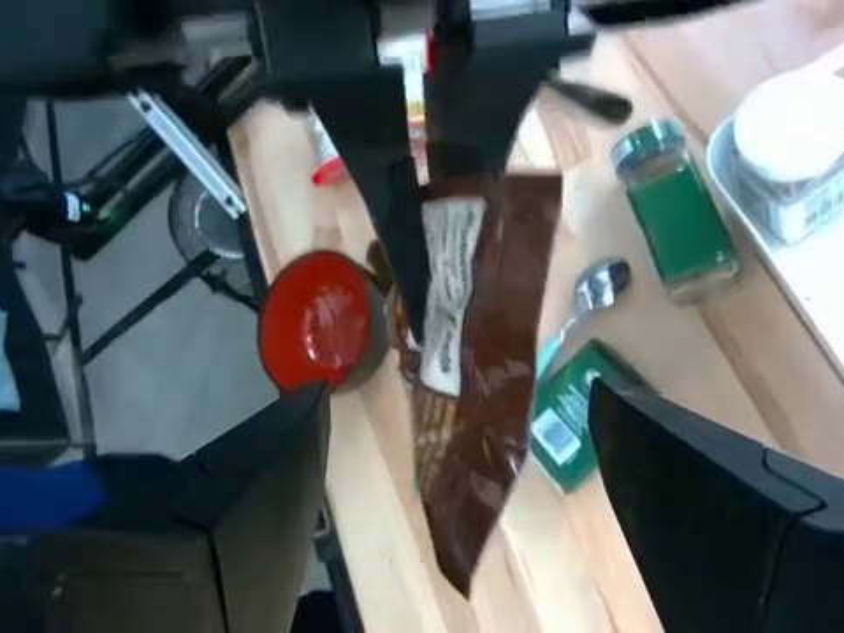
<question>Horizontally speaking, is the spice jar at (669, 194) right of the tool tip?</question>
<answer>yes</answer>
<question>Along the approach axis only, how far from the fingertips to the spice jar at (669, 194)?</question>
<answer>Roughly 24.0cm ahead of the tips.</answer>
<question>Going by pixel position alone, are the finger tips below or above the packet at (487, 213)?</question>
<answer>The finger tips appear below the packet at (487, 213) in the picture.</answer>
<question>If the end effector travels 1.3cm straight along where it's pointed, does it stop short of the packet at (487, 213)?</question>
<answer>yes</answer>
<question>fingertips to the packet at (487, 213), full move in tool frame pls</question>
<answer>The gripper should go 0.5cm to the right, 3.2cm up and 3.1cm forward.</answer>
